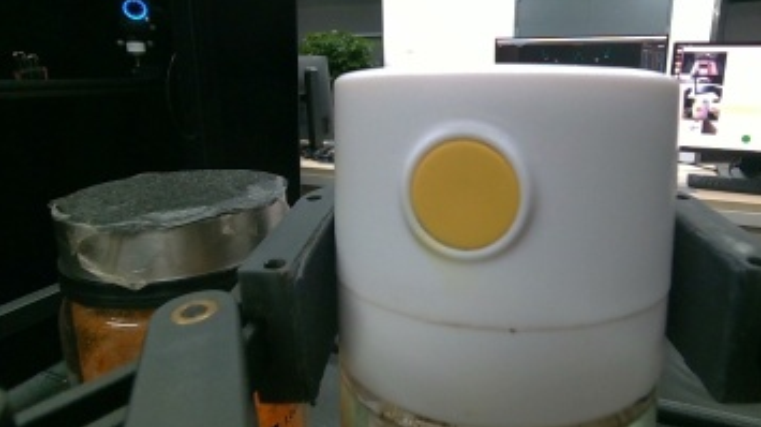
Operator: If a person has spotted the yellow button at <466, 192>, is looking leftward in the picture the right advice for finding the jar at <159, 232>?
Robot: yes
Operator: A gripper starting at the camera moves straight at a fixed speed. Which of the yellow button at <466, 192> or the jar takes more time to reach?
Robot: the jar
Operator: Sweeping your eyes across this photo in one direction, from which side, right or left, should you start so that the jar is seen before the yellow button at <466, 192>?
Robot: left
Operator: If an ultrasonic sensor beside the lens pinged both, which echo would return first: the jar or the yellow button at <466, 192>?
Robot: the yellow button
